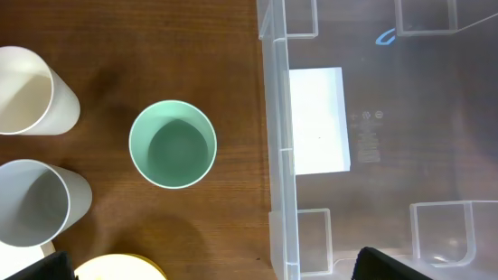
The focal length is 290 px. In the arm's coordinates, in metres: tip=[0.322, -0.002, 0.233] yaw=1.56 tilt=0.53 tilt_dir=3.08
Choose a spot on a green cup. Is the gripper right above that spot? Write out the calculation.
Green cup: pixel (172, 145)
Going straight down, the gripper lands at: (209, 206)
Gap right in the image: about -0.043 m
Gap up in the image: about 0.070 m
Image right, in the arm's axes = (cos(yaw), sin(yaw)) = (cos(1.56), sin(1.56)) = (0.011, 1.000)
Image up, in the arm's axes = (-sin(yaw), cos(yaw)) = (-1.000, 0.011)
Move = gap right * image right + gap up * image up = -0.043 * (0.011, 1.000) + 0.070 * (-1.000, 0.011) = (-0.070, -0.042) m
Goal = tip + move = (0.322, -0.002) + (-0.070, -0.042) = (0.252, -0.044) m
Distance to move = sqrt((-0.070)^2 + (-0.042)^2) = 0.082 m
Lined up (within 0.02 m)? 0.082 >= 0.02, so no
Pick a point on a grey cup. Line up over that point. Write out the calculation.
Grey cup: pixel (28, 201)
Going straight down, the gripper lands at: (209, 206)
Gap right in the image: about -0.190 m
Gap up in the image: about 0.004 m
Image right, in the arm's axes = (cos(yaw), sin(yaw)) = (cos(1.56), sin(1.56)) = (0.011, 1.000)
Image up, in the arm's axes = (-sin(yaw), cos(yaw)) = (-1.000, 0.011)
Move = gap right * image right + gap up * image up = -0.190 * (0.011, 1.000) + 0.004 * (-1.000, 0.011) = (-0.006, -0.190) m
Goal = tip + move = (0.322, -0.002) + (-0.006, -0.190) = (0.316, -0.192) m
Distance to move = sqrt((-0.006)^2 + (-0.190)^2) = 0.190 m
Lined up before the move (within 0.02 m)? 0.190 >= 0.02, so no
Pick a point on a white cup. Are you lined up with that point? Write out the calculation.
White cup: pixel (14, 88)
Going straight down, the gripper lands at: (209, 206)
Gap right in the image: about -0.203 m
Gap up in the image: about 0.121 m
Image right, in the arm's axes = (cos(yaw), sin(yaw)) = (cos(1.56), sin(1.56)) = (0.011, 1.000)
Image up, in the arm's axes = (-sin(yaw), cos(yaw)) = (-1.000, 0.011)
Move = gap right * image right + gap up * image up = -0.203 * (0.011, 1.000) + 0.121 * (-1.000, 0.011) = (-0.123, -0.202) m
Goal = tip + move = (0.322, -0.002) + (-0.123, -0.202) = (0.199, -0.204) m
Distance to move = sqrt((-0.123)^2 + (-0.202)^2) = 0.237 m
Lined up (within 0.02 m)? 0.237 >= 0.02, so no
